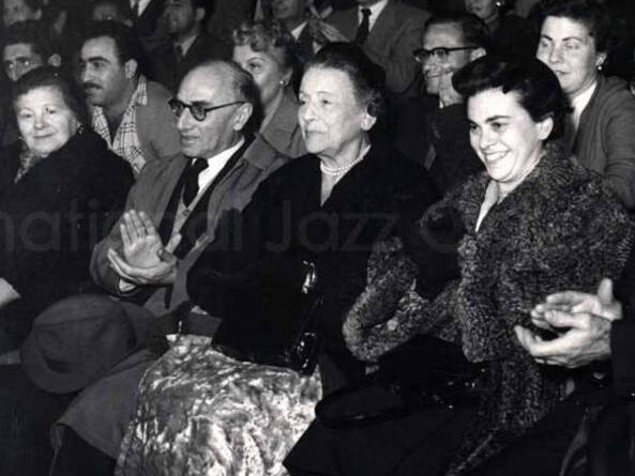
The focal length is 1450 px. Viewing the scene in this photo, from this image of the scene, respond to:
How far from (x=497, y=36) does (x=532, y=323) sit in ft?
4.04

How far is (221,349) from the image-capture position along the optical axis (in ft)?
19.8

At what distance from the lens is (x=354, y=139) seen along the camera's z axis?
6.05 m

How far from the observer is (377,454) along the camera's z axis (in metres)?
5.81

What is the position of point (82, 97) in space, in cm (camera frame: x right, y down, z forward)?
(-103, -62, 635)

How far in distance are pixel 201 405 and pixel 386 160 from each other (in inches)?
49.8

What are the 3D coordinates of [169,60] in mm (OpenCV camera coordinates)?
(-646, -778, 6333)

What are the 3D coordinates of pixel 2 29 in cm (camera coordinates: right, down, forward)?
(-136, -90, 627)

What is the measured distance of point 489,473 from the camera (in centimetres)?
567

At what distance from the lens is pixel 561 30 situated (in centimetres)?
591

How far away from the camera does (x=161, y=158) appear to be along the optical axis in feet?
20.6

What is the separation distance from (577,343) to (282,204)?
4.56ft

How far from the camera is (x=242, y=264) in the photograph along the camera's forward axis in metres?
6.10

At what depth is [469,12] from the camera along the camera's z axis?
6057 mm

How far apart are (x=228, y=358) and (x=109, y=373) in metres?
0.53

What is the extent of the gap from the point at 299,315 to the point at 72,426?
3.53 ft

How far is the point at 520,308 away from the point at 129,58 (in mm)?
2068

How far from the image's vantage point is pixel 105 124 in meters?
6.35
